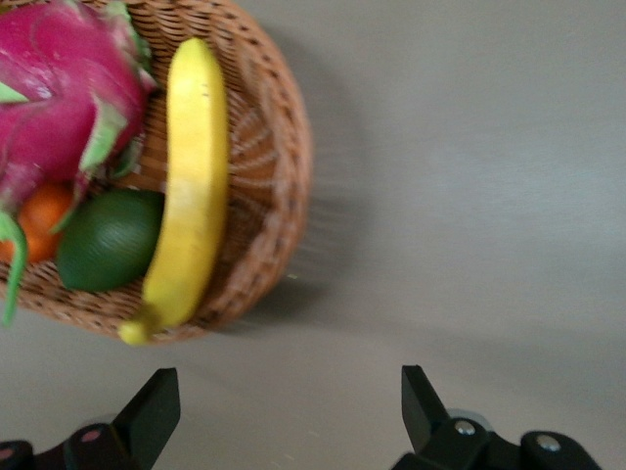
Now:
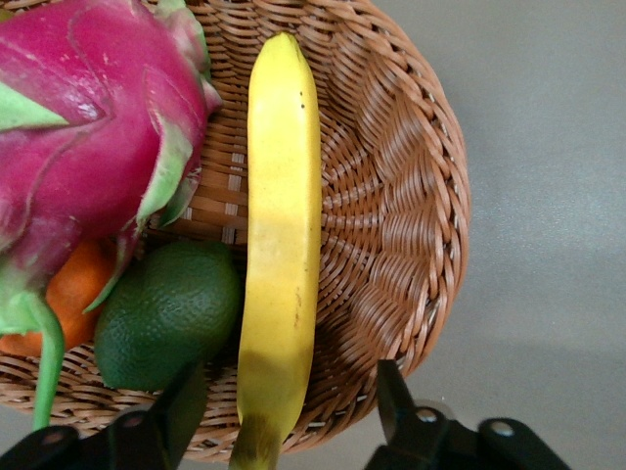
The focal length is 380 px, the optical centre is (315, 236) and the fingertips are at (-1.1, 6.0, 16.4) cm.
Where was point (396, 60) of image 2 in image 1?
[266, 67]
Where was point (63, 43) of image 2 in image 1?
[25, 43]
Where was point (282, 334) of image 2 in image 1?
[181, 257]
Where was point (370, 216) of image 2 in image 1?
[267, 180]
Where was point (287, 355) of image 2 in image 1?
[182, 272]
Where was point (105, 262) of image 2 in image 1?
[64, 199]
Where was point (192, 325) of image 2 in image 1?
[122, 248]
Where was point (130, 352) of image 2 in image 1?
[78, 263]
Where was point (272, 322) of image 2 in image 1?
[176, 249]
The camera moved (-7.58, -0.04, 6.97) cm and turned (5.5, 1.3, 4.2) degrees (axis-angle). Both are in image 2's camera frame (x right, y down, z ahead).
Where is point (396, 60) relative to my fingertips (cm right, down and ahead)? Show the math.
Match in image 1: (266, 67)
Lens distortion: small
With the camera's turn undone = (266, 67) rotated by (-5.5, -1.3, -4.2) degrees = (249, 113)
Disparity in x = 249 - 396 = -147 px
Pixels from centre = 249 - 315 = -66 px
Depth = (focal length * move right - pixels from centre * move ahead) / disparity = (380 * (-7.58) - (-66) * 6.97) / (-147) = (-2880.4 - (-460.02)) / (-147) = -2420.38 / (-147) = 16.5 cm
Right of the camera = (x - centre x) * depth / focal length = (396 - 315) * 16.5 / 380 = 3.5 cm
Down from the camera = (y - centre y) * depth / focal length = (60 - 236) * 16.5 / 380 = -7.6 cm
From the fingertips = (right, down, depth) - fingertips = (3.5, -7.6, 16.5) - (-1.1, 6.0, 16.4) = (4.6, -13.6, 0.1) cm
Between the fingers? no
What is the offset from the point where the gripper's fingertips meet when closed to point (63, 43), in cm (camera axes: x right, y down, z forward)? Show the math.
Match in image 1: (25, 43)
Lens distortion: small
With the camera's turn undone = (25, 43) rotated by (-5.5, -1.3, -4.2) degrees = (11, 105)
Disparity in y = 105 - 43 = 62 px
Pixels from centre = 105 - 236 = -131 px
Depth = (focal length * move down - pixels from centre * move ahead) / disparity = (380 * (-0.04) - (-131) * 6.97) / 62 = (-15.2 - (-913.07)) / 62 = 897.87 / 62 = 14.5 cm
Right of the camera ≈ -9.8 cm
Down from the camera ≈ -7.5 cm
From the fingertips = (right, down, depth) - fingertips = (-9.8, -7.5, 14.5) - (-1.1, 6.0, 16.4) = (-8.7, -13.5, -1.9) cm
Between the fingers? no
